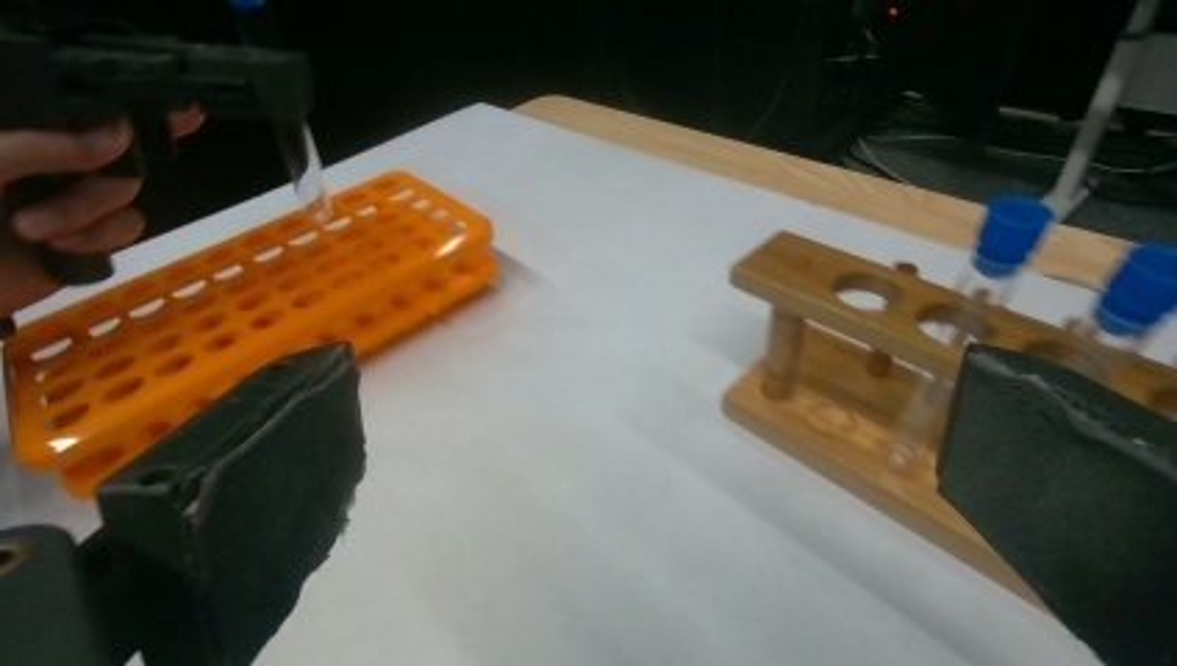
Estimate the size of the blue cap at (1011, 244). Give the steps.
Real span ≈ 2.2 cm
Edges: (1003, 277), (1023, 199)
Span in pixels = √((1023 - 1003)² + (277 - 199)²) = 81 px
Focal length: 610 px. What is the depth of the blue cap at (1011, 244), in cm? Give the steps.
Depth = focal length × real span / span in pixels = 610 × 2.2 / 81 = 16.6 cm
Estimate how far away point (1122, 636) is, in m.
0.063
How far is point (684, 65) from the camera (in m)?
1.526
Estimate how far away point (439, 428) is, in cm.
30.0
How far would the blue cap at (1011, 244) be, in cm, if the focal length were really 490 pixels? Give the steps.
Depth = focal length × real span / span in pixels = 490 × 2.2 / 81 = 13.3 cm
